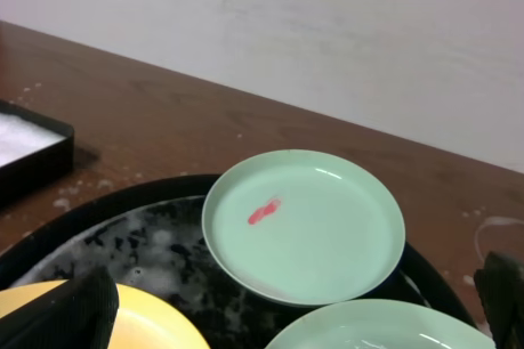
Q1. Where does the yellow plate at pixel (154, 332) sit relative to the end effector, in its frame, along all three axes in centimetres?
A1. 9 centimeters left, 14 centimeters down and 10 centimeters forward

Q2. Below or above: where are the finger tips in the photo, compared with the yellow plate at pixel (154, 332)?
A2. above

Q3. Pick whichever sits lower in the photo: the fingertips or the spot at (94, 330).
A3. the spot at (94, 330)

